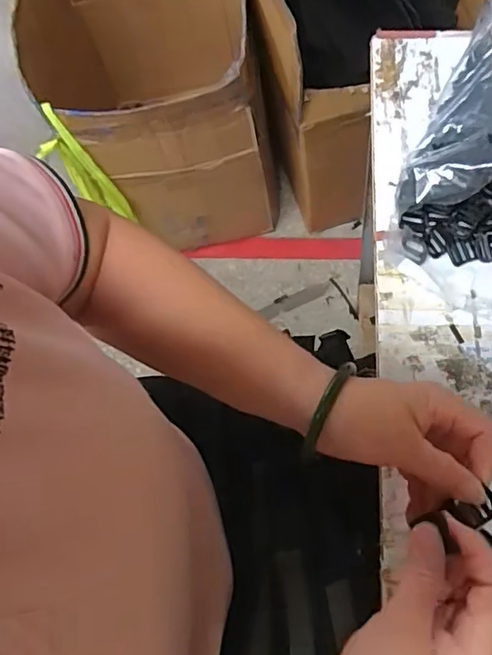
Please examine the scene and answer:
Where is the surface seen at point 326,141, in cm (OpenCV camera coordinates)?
(16.9, -37.2, 108.5)

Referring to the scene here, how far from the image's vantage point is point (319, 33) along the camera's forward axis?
3.884ft

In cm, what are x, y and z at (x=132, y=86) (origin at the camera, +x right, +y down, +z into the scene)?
(-27.1, -61.7, 145.5)

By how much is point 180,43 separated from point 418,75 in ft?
3.03

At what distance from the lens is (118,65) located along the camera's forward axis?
140.5cm

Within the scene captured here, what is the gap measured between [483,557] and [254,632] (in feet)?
0.94

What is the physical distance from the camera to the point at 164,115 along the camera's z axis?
3.155 feet

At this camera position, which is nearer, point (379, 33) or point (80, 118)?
point (379, 33)

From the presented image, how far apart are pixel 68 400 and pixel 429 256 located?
365 mm

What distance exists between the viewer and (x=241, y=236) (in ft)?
4.33

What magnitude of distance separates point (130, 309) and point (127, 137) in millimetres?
702

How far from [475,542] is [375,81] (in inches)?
19.53

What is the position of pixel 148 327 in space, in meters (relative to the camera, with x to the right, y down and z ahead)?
(-0.061, -0.002, 0.390)

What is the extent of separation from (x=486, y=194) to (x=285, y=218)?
0.86m

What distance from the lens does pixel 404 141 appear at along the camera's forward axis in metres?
0.57

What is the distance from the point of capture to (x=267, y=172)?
119.8cm

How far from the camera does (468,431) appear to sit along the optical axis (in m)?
0.33

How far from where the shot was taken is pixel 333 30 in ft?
3.85

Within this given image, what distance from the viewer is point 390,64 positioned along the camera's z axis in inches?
23.75
